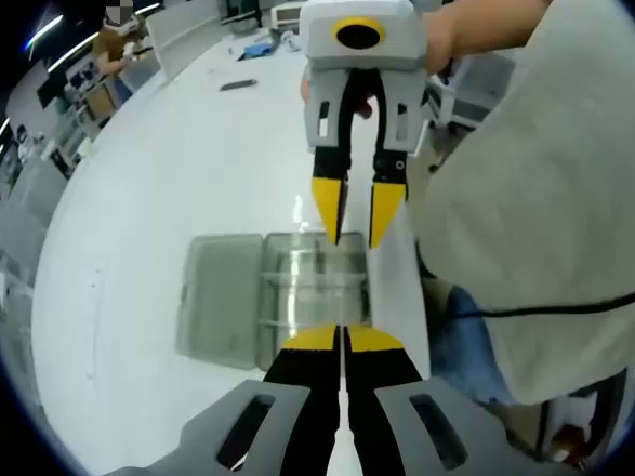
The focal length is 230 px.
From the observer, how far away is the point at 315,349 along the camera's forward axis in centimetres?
8.4

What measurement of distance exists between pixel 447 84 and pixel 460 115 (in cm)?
19.4

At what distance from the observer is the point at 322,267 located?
0.301 metres

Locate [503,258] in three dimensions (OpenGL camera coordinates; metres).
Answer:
(0.158, -0.020, -0.149)

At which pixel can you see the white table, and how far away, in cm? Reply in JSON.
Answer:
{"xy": [144, 192], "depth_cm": 38.7}

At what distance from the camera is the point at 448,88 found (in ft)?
2.820

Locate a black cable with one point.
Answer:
[544, 311]

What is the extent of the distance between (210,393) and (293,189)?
12.95 inches

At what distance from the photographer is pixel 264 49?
68.6 centimetres

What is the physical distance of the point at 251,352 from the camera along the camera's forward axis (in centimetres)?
23.1

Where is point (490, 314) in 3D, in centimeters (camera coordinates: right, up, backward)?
(17.3, -8.1, -17.5)

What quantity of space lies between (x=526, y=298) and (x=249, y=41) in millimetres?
1371

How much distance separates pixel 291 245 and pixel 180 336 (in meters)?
0.196

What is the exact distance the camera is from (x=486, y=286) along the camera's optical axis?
0.570 feet

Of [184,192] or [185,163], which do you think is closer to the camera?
[184,192]

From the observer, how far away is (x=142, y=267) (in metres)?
0.309

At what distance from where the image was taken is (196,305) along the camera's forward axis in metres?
0.269

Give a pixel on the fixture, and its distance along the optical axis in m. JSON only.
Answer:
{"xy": [306, 289], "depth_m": 0.290}

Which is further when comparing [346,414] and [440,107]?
[440,107]
